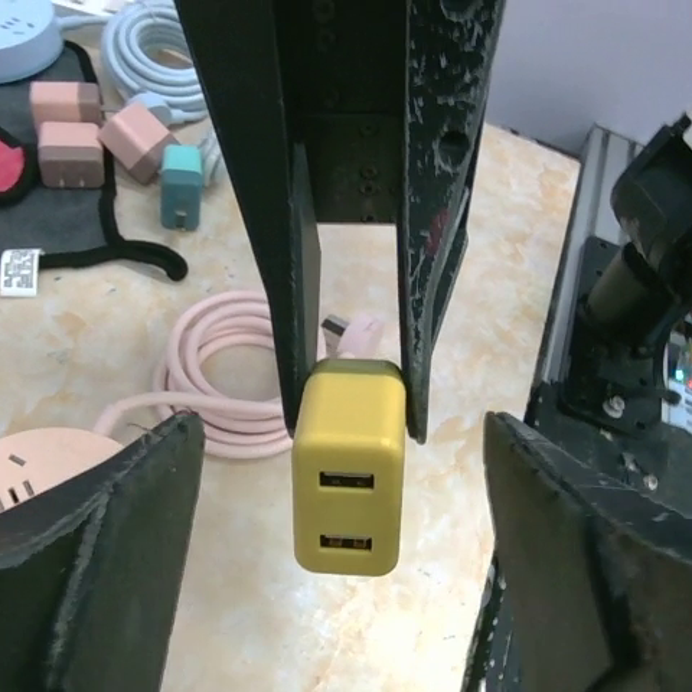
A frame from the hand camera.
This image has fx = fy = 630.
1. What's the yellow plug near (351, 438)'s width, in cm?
2.5 cm
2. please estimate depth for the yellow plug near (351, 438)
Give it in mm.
138 mm
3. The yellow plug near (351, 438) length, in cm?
5.3 cm
